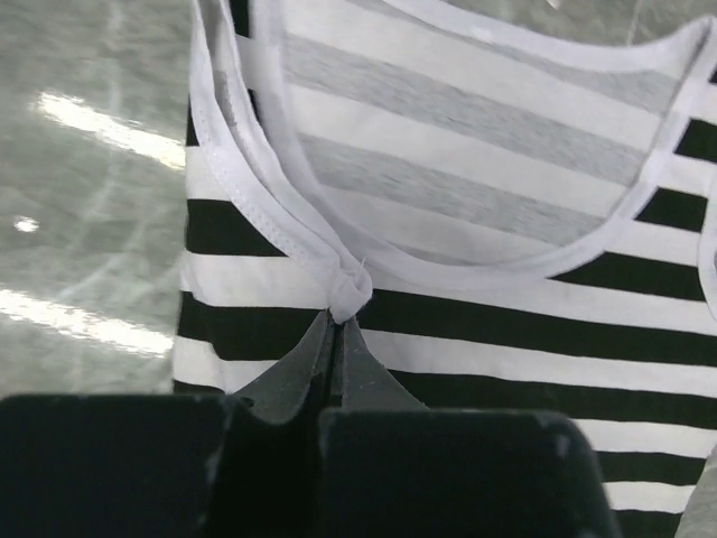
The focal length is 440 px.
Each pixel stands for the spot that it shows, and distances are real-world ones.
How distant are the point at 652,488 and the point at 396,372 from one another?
192mm

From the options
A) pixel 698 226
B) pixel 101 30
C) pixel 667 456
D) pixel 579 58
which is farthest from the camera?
pixel 667 456

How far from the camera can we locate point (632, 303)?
24.1 centimetres

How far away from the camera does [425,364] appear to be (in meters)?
0.219

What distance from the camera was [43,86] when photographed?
16.6cm

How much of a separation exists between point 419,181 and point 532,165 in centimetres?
5.9

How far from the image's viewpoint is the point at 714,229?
245mm

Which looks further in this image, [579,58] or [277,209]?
[579,58]

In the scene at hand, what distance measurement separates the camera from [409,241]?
0.681 ft

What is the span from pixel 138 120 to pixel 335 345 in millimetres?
129

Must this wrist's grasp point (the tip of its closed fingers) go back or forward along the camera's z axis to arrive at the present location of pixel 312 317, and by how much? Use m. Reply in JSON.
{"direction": "forward", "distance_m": 0.047}

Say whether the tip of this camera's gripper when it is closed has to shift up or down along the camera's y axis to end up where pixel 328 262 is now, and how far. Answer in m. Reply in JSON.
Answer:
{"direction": "up", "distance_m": 0.021}

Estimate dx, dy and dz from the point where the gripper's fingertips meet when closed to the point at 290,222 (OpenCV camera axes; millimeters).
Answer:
(-21, -38, 32)

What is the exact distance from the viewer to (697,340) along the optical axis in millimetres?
255

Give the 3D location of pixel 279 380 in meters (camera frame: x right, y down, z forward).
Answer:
(-0.016, 0.022, 0.089)

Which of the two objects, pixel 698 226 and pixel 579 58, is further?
pixel 698 226

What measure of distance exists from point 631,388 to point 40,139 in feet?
1.038

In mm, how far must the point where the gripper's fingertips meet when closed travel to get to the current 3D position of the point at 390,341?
69

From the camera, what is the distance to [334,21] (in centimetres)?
18.4

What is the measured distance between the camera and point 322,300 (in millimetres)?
196

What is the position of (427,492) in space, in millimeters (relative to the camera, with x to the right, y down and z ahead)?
(5, 15, 30)

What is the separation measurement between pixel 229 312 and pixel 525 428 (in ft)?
0.564

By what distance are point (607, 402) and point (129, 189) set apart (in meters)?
0.269

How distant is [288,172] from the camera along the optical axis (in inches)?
7.44

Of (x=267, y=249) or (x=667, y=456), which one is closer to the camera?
(x=267, y=249)

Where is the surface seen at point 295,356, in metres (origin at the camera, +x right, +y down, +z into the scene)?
(-0.014, 0.020, 0.103)

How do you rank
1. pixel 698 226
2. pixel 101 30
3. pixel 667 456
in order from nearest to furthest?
pixel 101 30, pixel 698 226, pixel 667 456
